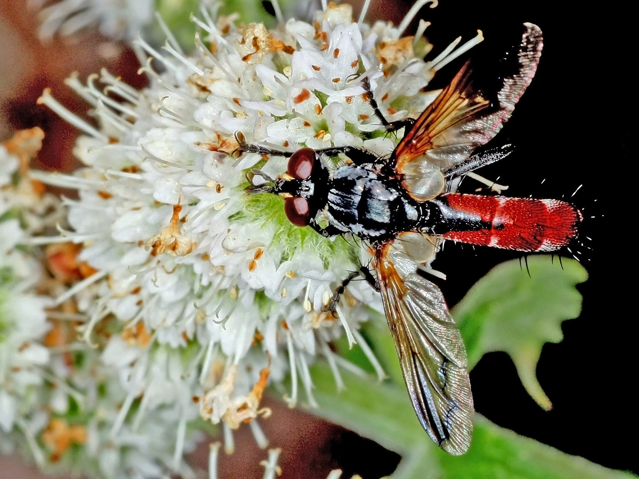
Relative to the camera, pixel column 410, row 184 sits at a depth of 3.5 centimeters.
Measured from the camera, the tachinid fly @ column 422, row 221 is 3.5 centimeters away.
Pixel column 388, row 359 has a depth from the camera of 4.2 centimeters.
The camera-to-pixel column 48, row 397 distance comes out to 4.5 centimeters.
